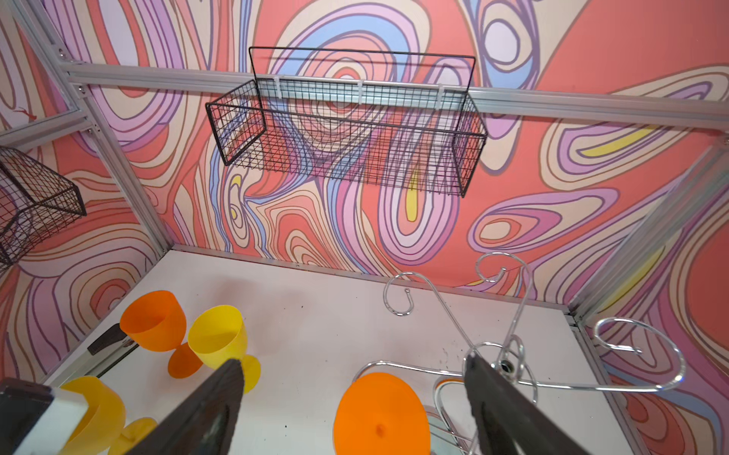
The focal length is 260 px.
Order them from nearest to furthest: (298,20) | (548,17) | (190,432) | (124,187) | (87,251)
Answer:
(190,432)
(548,17)
(298,20)
(87,251)
(124,187)

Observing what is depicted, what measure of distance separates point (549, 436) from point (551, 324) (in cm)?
73.2

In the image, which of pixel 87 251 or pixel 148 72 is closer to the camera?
pixel 148 72

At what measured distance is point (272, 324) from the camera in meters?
0.61

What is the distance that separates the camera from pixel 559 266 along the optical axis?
2.011ft

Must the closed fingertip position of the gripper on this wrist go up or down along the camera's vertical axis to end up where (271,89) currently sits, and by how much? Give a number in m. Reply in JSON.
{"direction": "up", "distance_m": 0.284}

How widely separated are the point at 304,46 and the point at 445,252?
1.740 feet

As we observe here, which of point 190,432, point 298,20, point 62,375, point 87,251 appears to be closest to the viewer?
point 190,432

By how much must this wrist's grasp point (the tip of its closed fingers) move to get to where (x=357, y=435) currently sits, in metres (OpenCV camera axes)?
(0.008, 0.102, 0.105)

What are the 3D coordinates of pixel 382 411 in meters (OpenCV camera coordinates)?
(0.027, 0.142, 0.209)

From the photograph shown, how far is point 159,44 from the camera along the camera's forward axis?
49.2cm

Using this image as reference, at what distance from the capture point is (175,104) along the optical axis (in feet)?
1.84

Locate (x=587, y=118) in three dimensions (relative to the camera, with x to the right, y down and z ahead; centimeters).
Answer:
(37.1, -15.9, 39.6)

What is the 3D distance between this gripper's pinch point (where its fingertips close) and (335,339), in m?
0.53

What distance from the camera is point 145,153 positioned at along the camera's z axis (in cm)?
64.6

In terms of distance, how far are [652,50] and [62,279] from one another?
3.819ft

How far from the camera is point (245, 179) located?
2.115 ft

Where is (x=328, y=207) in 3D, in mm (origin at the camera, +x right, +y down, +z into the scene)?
(-54, -46, 649)

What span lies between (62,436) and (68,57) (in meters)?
0.70

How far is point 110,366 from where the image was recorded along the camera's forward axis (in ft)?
1.76

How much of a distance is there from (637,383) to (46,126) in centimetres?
127.5

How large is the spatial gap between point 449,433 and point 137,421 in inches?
22.31

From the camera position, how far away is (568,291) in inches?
25.61

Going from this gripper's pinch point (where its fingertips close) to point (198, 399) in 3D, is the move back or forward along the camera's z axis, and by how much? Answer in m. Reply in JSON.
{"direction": "back", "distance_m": 0.021}

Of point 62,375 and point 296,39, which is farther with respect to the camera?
point 62,375

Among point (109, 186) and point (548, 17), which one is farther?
point (109, 186)

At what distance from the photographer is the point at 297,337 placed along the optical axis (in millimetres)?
587
